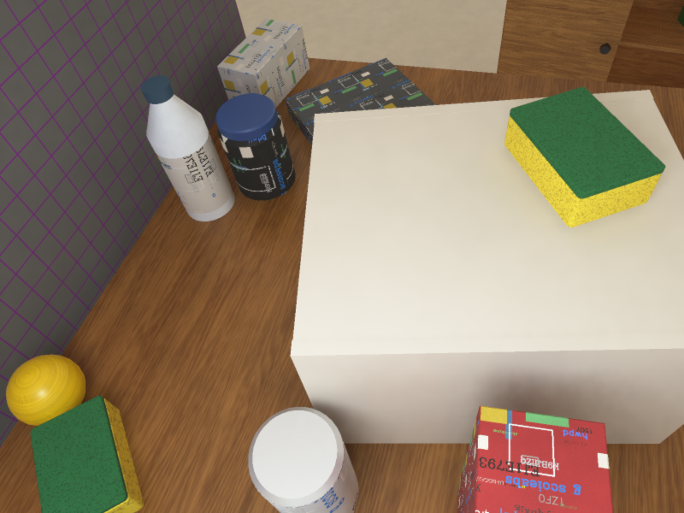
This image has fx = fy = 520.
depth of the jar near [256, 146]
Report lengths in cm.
Approximately 58.6 cm
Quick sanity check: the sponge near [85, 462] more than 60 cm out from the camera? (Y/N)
N
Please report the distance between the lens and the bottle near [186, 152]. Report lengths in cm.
Approximately 56.6 cm
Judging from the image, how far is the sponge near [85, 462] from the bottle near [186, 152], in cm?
Approximately 31.7 cm
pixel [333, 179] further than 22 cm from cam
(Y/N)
Y
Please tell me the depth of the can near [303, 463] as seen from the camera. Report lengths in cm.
Approximately 34.7 cm
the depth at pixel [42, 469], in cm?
Approximately 45.1 cm
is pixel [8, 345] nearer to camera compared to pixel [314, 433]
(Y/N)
N
